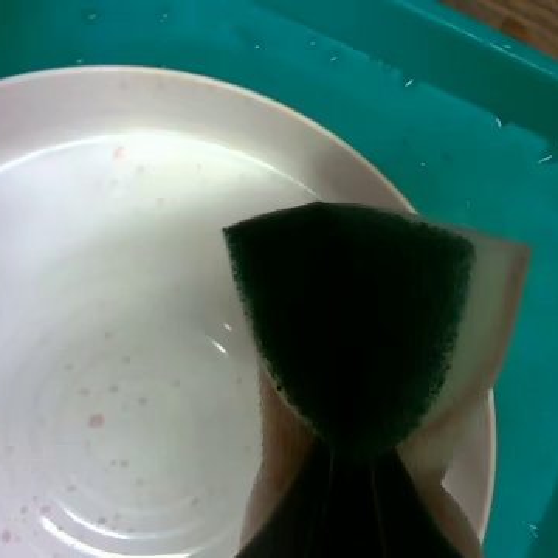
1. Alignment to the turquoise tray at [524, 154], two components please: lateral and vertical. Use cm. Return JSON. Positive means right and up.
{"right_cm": 5.2, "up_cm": 4.2}
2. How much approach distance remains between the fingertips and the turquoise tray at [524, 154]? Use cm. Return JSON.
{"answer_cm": 8.0}
